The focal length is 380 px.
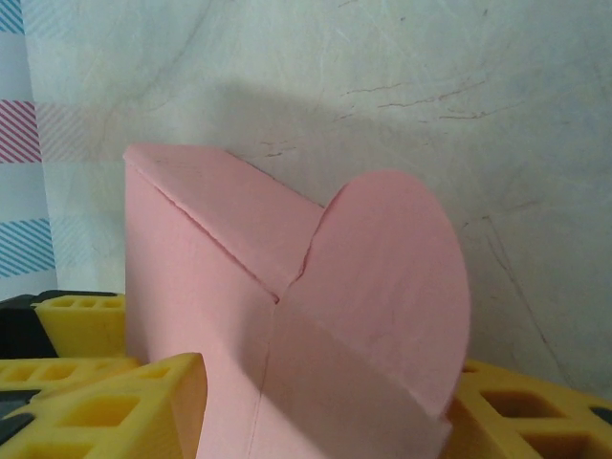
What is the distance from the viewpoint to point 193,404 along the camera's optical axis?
0.278ft

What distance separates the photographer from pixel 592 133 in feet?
0.235

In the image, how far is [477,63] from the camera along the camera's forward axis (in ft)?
0.278

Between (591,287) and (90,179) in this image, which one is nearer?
(591,287)

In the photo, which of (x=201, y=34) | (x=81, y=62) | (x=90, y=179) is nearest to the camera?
(x=201, y=34)

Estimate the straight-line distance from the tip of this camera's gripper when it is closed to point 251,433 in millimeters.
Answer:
27

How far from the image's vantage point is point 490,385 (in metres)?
0.071

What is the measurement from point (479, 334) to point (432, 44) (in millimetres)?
73

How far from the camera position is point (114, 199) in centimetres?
29.8

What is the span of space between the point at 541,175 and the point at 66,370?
168 mm

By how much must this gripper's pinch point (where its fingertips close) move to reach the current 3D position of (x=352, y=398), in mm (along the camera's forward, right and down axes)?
(-21, 8, -3)

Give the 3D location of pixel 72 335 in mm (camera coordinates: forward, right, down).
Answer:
(193, -119, 54)

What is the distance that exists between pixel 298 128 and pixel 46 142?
0.476 metres

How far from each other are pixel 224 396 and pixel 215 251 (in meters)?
0.045

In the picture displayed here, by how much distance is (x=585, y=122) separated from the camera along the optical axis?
7.2cm

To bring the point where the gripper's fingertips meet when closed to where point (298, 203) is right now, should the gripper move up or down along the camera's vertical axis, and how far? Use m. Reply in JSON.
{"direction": "up", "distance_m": 0.044}

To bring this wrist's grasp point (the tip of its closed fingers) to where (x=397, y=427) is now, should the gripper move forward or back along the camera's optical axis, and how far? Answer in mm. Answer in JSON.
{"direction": "back", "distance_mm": 28}

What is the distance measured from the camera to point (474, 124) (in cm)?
8.7

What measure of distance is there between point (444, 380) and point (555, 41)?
0.069m

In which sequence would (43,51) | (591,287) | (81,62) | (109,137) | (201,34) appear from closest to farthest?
1. (591,287)
2. (201,34)
3. (109,137)
4. (81,62)
5. (43,51)

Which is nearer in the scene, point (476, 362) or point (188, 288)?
point (476, 362)

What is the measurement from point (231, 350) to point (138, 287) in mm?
73

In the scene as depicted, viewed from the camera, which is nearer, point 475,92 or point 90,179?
point 475,92

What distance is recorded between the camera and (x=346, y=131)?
116mm

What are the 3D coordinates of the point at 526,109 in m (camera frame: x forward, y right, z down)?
(0.079, 0.048, -0.026)

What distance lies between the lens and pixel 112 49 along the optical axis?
253mm

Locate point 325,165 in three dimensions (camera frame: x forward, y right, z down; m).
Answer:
(0.124, 0.008, -0.021)
